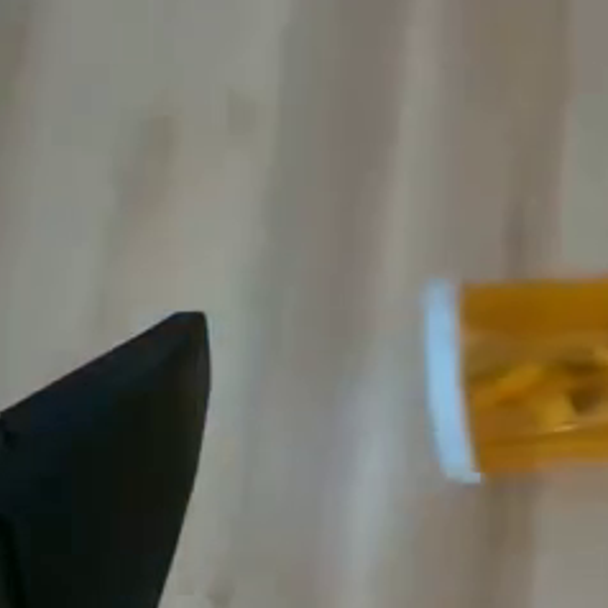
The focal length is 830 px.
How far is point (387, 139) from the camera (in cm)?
22.9
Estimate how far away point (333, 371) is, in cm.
21.7
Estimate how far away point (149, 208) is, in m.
0.24
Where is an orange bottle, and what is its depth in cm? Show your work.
Location: (547, 351)
Edge pixels: (588, 278), (599, 462)
Apparent span = √((599 - 588)² + (462 - 278)²) = 184 px
Physical span ≈ 4.3 cm
Depth = focal length · physical span / apparent span = 830 · 4.3 / 184 = 19.4 cm
